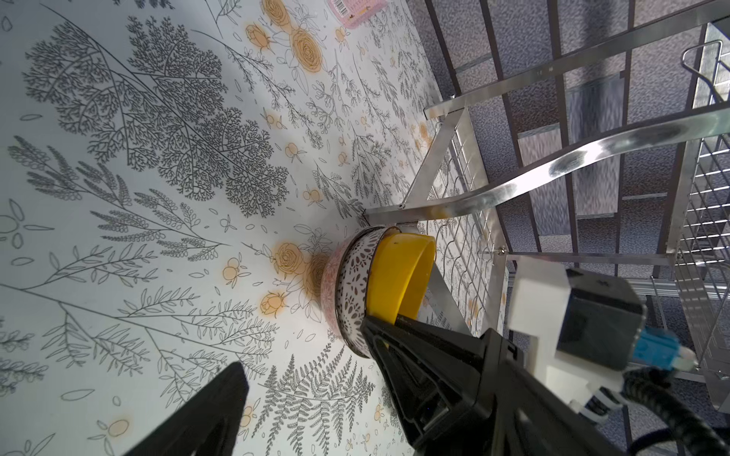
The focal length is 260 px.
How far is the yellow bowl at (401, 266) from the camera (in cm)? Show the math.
Real size: about 6.8 cm
Edges: (387, 321), (410, 233)
Size in pixels = sqrt((410 - 387)^2 + (321 - 233)^2) = 91 px
Distance from the camera = focal length * real size / size in pixels = 260 * 6.8 / 91 = 19.4 cm
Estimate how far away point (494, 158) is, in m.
0.654
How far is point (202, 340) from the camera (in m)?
0.182
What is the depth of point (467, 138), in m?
0.475
